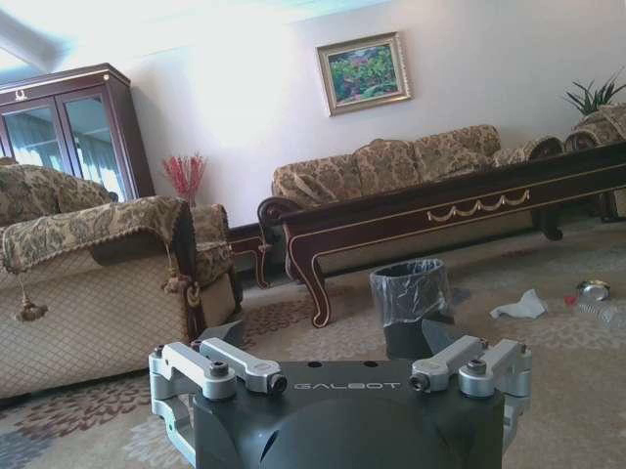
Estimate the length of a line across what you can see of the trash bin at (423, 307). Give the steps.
Physical size: about 19.5 cm
Edges: (381, 317), (449, 302)
Apparent size = sqrt((449 - 381)^2 + (317 - 302)^2) = 70 px
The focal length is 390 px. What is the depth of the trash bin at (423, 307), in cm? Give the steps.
Distance = focal length * physical size / apparent size = 390 * 19.5 / 70 = 108.6 cm
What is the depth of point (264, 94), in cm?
365.4
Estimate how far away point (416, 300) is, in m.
1.08
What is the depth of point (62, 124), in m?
3.21
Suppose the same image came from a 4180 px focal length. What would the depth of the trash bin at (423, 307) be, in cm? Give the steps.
Distance = focal length * physical size / apparent size = 4180 * 19.5 / 70 = 1164.4 cm
